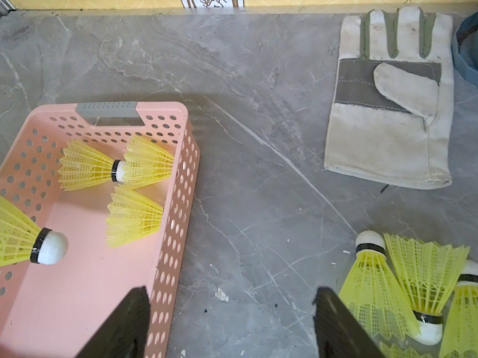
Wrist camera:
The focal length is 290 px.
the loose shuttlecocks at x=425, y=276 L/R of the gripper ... right
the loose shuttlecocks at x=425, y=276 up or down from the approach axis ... down
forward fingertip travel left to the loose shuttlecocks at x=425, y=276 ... 105 millimeters
